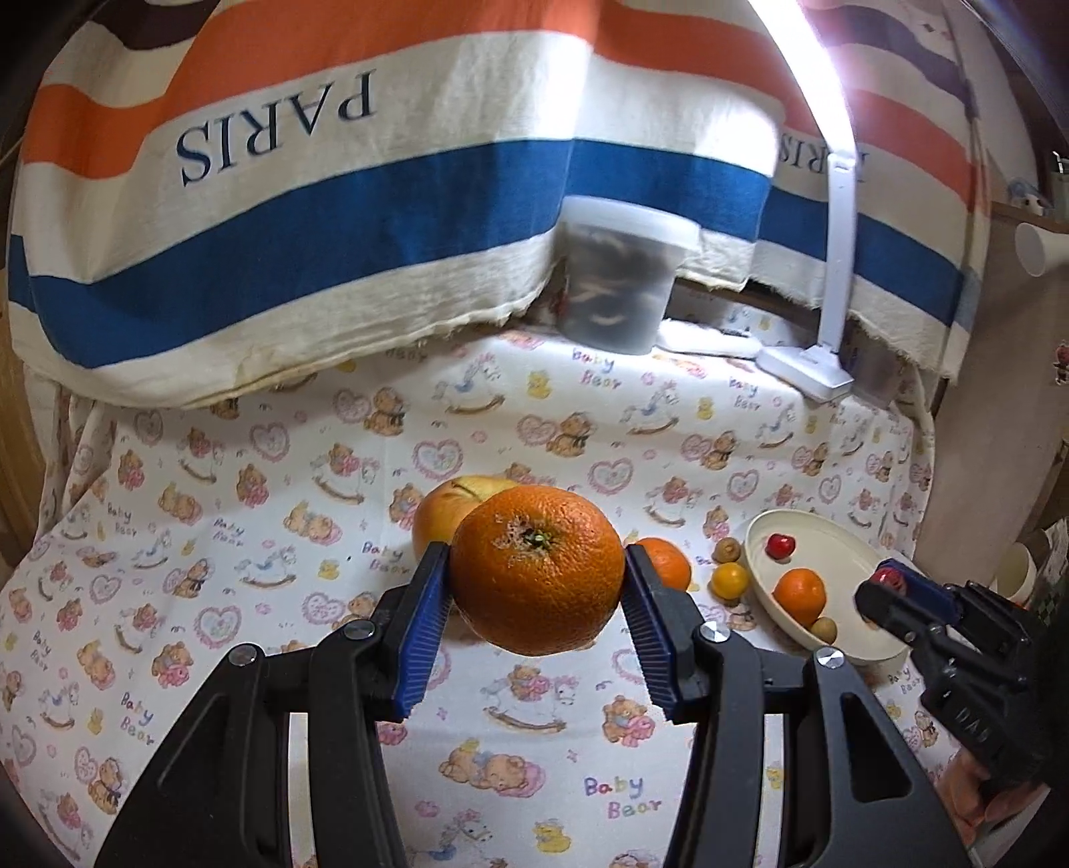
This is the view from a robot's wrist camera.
If a zoomed-in crop is centered on the small yellow fruit at pixel (729, 579) and I want it on the yellow apple instead, which way do I slide the crop, right or left? -> left
If this photo were flipped top-to-bottom, would the yellow apple appear to the left or right of the small yellow fruit at pixel (729, 579)? -> left
